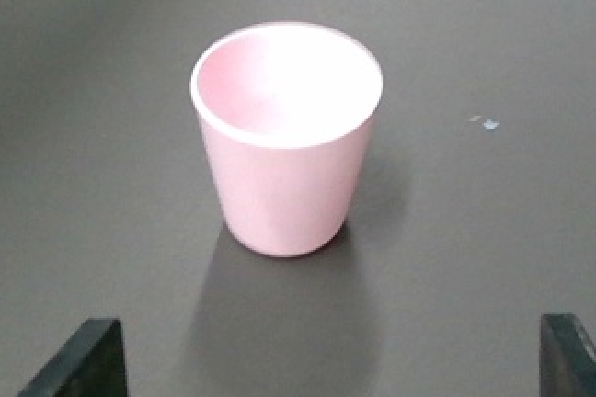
The gripper needs to line up with the pink cup near (287, 92); what side-to-side move does that take? In centimetres, please. Answer in a sentence.
Laterally, the pink cup near (287, 92) lies away from the gripper tips by 3.2 cm left.
Tell me how much farther the gripper must advance to line up with the pink cup near (287, 92). In centimetres, please. Answer in a sentence.
Measured along the approach axis, the fingertips are short of the pink cup near (287, 92) by 16.3 cm.
